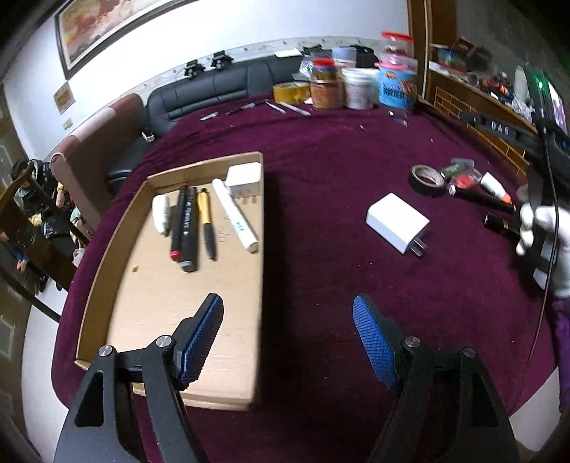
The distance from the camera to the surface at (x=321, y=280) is 200 mm.
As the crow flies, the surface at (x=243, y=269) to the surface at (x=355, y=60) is 635 mm.
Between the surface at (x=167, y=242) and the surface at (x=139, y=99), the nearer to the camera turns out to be the surface at (x=167, y=242).
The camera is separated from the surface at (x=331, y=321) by 174 mm.
